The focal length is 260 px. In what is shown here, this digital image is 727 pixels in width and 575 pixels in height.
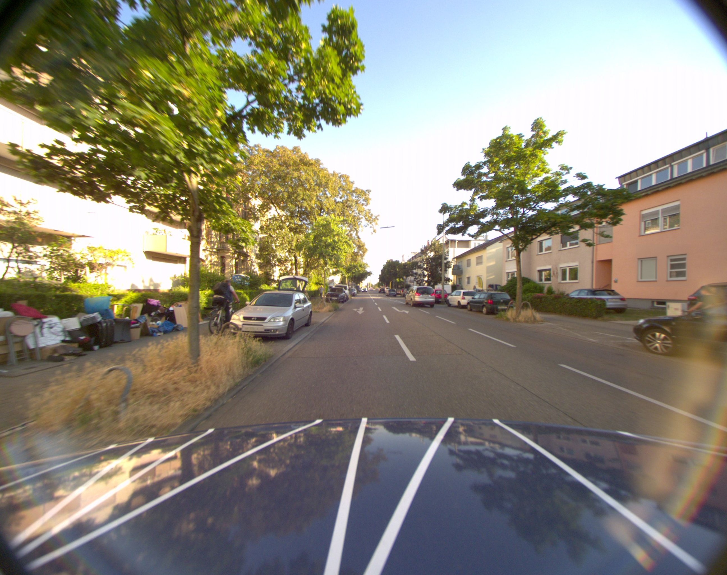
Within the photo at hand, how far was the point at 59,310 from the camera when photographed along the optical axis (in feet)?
19.2

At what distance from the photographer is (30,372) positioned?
4754 millimetres

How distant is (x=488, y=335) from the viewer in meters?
8.78

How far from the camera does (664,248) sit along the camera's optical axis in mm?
15793

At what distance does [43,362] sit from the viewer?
4.91 m

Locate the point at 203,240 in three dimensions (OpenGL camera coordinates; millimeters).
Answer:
(-14255, 4431, -22589)

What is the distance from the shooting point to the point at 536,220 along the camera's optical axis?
9853 mm

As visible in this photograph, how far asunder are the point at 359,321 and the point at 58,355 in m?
9.41

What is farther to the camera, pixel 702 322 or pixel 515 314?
pixel 515 314

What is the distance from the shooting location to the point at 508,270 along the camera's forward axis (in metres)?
31.4

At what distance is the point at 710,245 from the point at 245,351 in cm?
2289

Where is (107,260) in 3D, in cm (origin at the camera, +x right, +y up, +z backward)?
(-999, 117, -991)

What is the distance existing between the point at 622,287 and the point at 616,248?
2.93 m

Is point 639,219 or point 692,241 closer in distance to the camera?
point 692,241

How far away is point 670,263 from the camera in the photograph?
1823 cm

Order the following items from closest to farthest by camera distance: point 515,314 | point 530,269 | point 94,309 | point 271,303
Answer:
point 94,309, point 271,303, point 515,314, point 530,269

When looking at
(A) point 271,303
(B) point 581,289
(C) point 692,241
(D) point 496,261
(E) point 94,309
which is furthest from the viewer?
(D) point 496,261

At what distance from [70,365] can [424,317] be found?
1253 centimetres

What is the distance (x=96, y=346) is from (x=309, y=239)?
1230 cm

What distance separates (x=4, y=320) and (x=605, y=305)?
65.0ft

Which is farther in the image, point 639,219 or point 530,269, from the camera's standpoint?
point 530,269

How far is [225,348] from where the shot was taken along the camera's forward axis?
214 inches

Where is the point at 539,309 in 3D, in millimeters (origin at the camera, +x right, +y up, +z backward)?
(11299, -1228, -16499)
